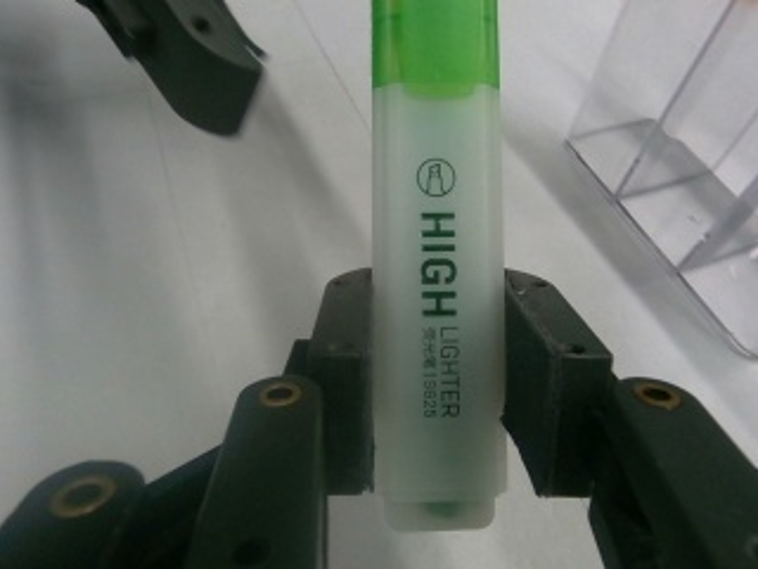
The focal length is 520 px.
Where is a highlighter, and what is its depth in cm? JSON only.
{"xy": [437, 354], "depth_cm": 8.3}
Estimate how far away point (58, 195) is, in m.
0.207
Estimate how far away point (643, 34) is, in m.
0.198
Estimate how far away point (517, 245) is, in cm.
20.9
